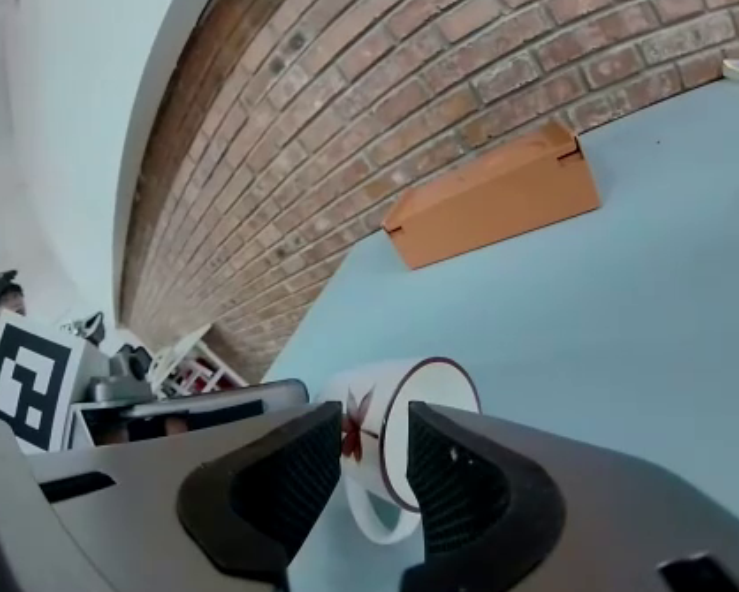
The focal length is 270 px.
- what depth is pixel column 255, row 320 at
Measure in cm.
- Its depth is about 116.9 cm.
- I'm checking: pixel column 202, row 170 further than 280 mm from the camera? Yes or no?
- yes
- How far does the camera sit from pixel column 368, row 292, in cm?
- 40.7 cm.
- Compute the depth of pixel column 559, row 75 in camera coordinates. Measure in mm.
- Its depth is about 292 mm.
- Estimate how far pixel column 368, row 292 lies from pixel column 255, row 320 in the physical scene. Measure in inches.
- Approximately 36.7 in.
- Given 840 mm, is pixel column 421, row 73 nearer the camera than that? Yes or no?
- yes
